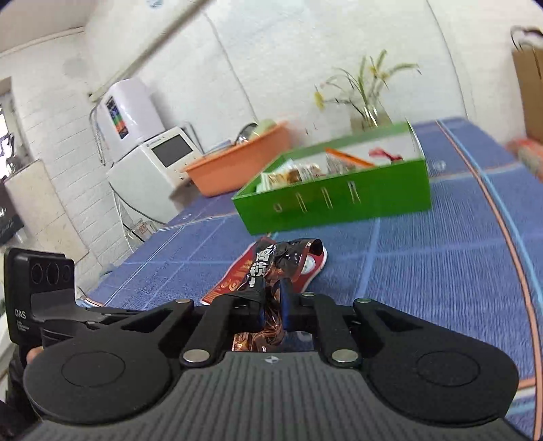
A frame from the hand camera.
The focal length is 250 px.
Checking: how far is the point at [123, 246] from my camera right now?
about 112.8 centimeters
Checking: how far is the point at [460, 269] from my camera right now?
about 17.8 centimeters
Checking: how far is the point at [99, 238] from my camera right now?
about 102.5 centimeters
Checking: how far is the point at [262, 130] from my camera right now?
about 63.2 centimeters
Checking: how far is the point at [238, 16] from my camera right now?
about 62.7 centimeters
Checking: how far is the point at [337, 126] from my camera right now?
about 73.0 centimeters
